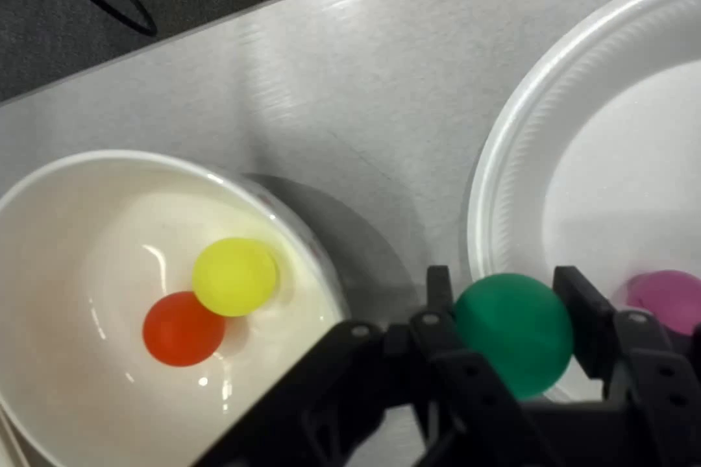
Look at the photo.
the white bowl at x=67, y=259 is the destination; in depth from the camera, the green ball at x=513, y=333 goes farther
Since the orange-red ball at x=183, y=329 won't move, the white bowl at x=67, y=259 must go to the right in the image to meet it.
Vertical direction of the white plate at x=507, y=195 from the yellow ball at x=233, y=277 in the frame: up
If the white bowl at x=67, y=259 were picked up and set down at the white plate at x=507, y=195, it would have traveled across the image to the right.
